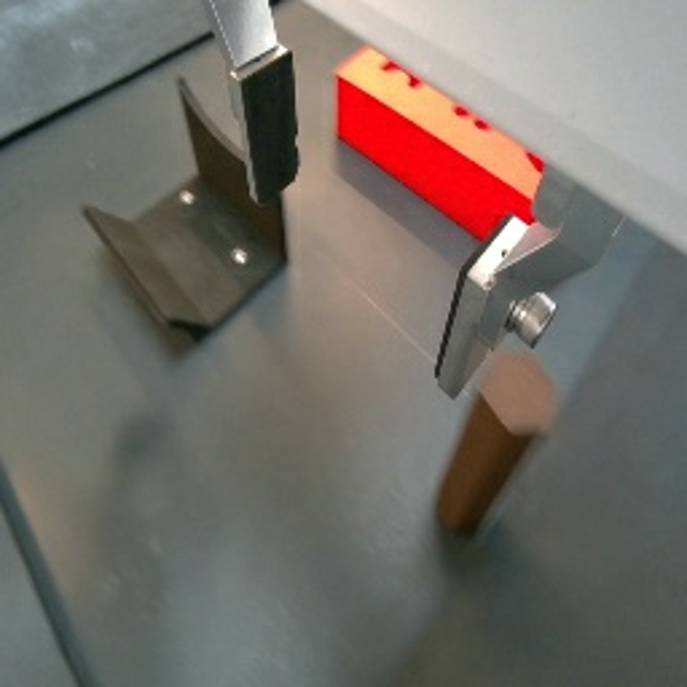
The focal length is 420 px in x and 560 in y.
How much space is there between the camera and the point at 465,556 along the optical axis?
0.788 ft

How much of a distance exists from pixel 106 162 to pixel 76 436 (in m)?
0.224

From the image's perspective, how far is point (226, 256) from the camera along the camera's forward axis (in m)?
0.336

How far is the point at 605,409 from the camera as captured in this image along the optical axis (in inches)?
9.87

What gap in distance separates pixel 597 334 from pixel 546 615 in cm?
19.0

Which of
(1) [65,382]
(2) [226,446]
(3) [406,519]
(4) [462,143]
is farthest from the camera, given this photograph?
(4) [462,143]

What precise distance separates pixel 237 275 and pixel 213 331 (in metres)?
0.040

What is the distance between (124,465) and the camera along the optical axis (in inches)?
10.43

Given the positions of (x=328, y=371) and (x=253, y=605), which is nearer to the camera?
(x=253, y=605)

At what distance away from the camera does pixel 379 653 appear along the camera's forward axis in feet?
0.720

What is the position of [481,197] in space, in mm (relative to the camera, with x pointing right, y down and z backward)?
(116, -87, -333)

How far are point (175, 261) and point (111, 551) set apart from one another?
0.167 meters

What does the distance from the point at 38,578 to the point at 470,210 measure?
353 millimetres

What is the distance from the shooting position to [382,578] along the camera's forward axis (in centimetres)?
23.6

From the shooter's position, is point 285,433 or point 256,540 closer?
point 256,540

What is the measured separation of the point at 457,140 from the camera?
33.3cm

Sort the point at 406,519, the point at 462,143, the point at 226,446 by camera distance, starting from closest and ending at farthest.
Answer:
the point at 406,519, the point at 226,446, the point at 462,143

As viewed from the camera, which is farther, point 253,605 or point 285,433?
point 285,433

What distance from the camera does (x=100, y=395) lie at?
0.287 metres

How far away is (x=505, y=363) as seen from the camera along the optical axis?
17.9 cm

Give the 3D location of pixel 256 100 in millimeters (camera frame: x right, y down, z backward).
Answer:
(-29, -66, -151)

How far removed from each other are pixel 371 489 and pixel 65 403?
0.212m

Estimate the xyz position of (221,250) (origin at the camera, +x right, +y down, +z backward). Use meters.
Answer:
(-0.093, -0.056, -0.340)
